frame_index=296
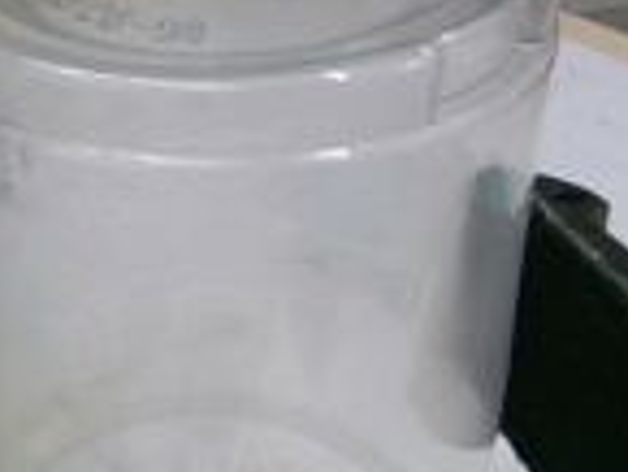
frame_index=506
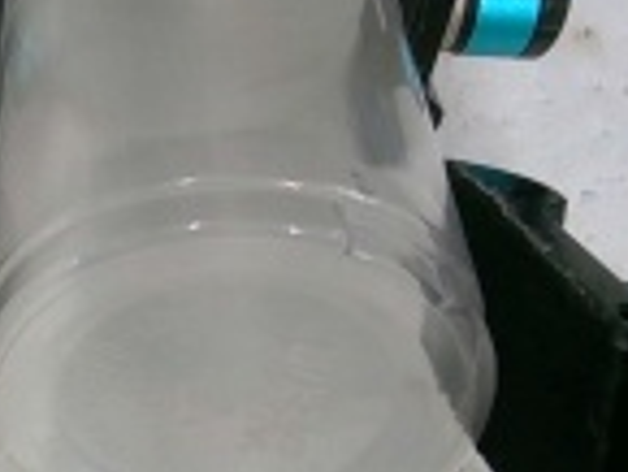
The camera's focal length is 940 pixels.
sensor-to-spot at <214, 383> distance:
8.6 cm
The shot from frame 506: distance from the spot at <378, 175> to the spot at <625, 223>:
20.3 cm
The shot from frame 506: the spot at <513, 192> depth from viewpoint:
10.7 cm
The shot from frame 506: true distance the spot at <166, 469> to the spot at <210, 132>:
3.3 cm
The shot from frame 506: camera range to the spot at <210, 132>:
8.3 cm
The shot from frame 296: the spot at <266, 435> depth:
7.7 cm
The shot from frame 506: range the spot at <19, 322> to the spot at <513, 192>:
5.5 cm
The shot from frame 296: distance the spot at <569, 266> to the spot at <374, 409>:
2.2 cm
